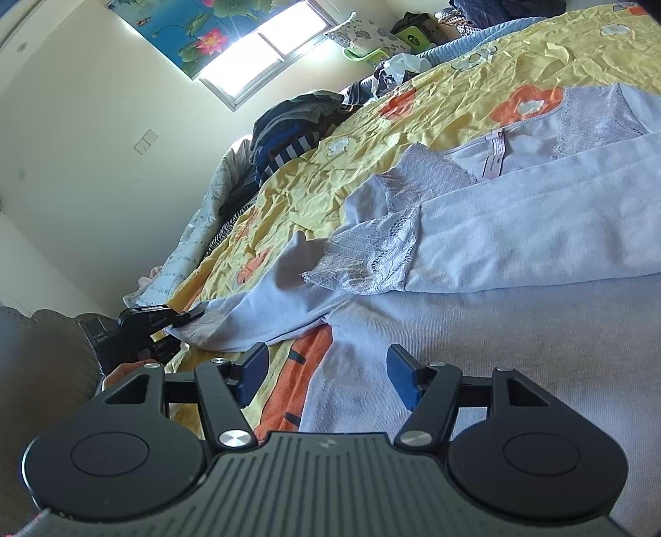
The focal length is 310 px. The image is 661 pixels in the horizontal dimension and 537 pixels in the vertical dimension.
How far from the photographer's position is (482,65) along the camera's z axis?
36.9 centimetres

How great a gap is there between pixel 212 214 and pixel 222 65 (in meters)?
1.486

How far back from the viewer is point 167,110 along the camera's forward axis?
1.681m

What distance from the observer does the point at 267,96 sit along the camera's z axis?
1.904 meters

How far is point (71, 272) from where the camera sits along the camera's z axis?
1.707 m

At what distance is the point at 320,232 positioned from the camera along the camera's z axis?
1.213 feet

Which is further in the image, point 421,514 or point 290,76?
point 290,76

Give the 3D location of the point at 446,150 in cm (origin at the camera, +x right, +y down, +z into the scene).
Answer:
(12.3, -12.9, 28.0)

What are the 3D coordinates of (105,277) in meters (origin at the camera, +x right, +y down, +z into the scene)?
(-1.608, 0.007, 1.838)

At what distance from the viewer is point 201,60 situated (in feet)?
5.362

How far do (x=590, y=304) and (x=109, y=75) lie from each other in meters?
2.540

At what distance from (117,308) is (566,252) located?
2486mm

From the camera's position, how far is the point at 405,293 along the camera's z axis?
195mm

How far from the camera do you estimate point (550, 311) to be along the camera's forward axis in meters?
0.118

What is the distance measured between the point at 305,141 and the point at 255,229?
29.0 centimetres

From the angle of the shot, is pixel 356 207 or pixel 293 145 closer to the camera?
pixel 356 207
